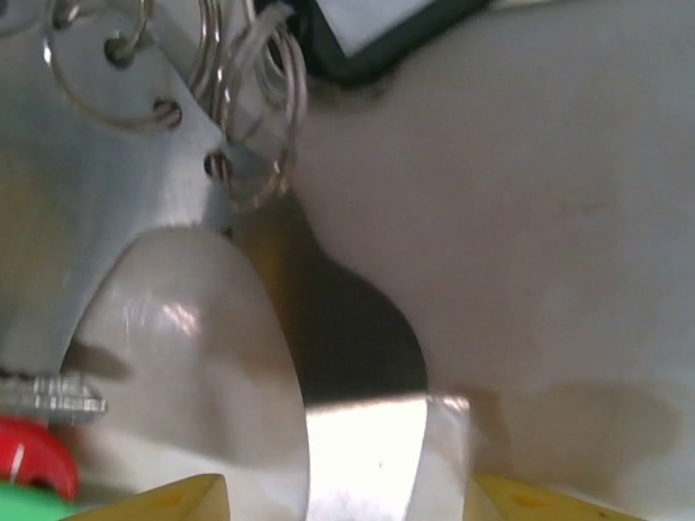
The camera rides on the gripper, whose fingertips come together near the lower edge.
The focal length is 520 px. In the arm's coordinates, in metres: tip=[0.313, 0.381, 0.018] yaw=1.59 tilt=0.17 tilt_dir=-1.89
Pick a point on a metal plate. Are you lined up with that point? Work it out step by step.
Metal plate: at (29, 155)
Spot straight below the gripper: (351, 476)
Offset right in the picture ≈ -0.052 m
Offset up in the picture ≈ 0.059 m
Picture right, in the arm's axes = (cos(yaw), sin(yaw)) = (cos(1.59), sin(1.59)) = (-0.019, 1.000)
Picture up, in the arm's axes = (-sin(yaw), cos(yaw)) = (-1.000, -0.019)
Move = offset right × picture right + offset up × picture up = -0.052 × (-0.019, 1.000) + 0.059 × (-1.000, -0.019) = (-0.058, -0.053) m
Goal = tip + move = (0.313, 0.381) + (-0.058, -0.053) = (0.255, 0.328) m
Distance to move = √((-0.058)² + (-0.053)²) = 0.079 m
Lined up (within 0.02 m)? 0.079 ≥ 0.02, so no
